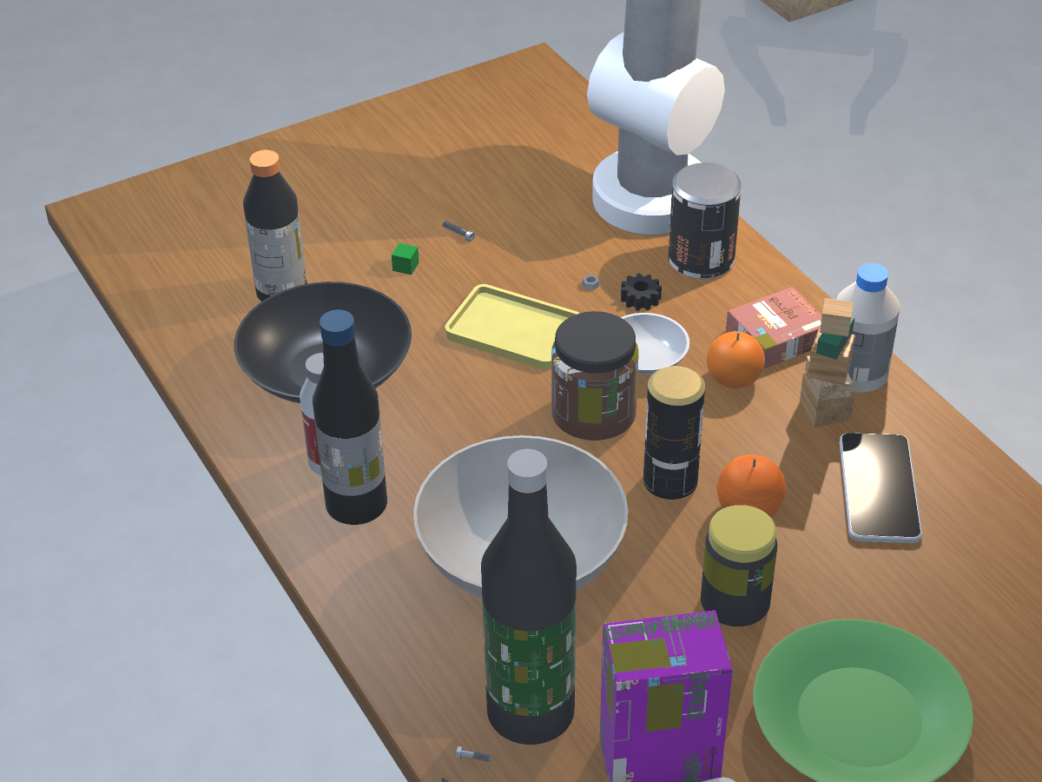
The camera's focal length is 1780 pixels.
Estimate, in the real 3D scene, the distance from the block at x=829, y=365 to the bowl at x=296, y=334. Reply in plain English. approx 1.8 feet
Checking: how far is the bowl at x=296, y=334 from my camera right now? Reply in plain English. 6.2 feet, roughly.
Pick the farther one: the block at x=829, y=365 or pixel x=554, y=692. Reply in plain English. The block at x=829, y=365, by depth.
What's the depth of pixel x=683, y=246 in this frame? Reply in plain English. Looks like 6.4 feet.
